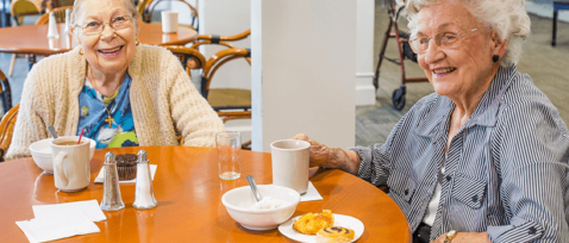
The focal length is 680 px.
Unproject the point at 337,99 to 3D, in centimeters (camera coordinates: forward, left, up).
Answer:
(271, -21, 9)

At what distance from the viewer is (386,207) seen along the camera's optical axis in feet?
4.60

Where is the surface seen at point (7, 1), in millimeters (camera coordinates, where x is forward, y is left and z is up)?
(7026, 2910, 1257)

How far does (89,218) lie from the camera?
134 centimetres

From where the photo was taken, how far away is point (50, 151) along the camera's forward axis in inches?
64.4

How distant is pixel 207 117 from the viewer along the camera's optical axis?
2.08 metres

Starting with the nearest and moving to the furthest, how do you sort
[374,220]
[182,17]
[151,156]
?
1. [374,220]
2. [151,156]
3. [182,17]

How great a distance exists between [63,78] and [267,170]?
0.77 metres

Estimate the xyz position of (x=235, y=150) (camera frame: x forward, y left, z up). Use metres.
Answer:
(1.57, 0.12, -0.07)

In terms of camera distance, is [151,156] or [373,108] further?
[373,108]

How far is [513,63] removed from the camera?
1.59 m

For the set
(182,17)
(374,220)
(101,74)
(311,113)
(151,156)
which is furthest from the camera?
(182,17)

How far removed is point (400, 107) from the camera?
5.22 m

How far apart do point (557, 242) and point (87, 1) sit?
148cm

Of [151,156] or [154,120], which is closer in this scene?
[151,156]

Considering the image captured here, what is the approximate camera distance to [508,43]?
1.59m

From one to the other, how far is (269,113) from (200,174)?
1.05 m

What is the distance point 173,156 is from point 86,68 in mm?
518

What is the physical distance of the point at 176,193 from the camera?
4.87 ft

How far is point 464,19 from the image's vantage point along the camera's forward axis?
155cm

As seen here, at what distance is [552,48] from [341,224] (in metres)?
7.50

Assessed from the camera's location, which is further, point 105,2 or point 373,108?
point 373,108

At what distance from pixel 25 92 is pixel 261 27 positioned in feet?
3.02
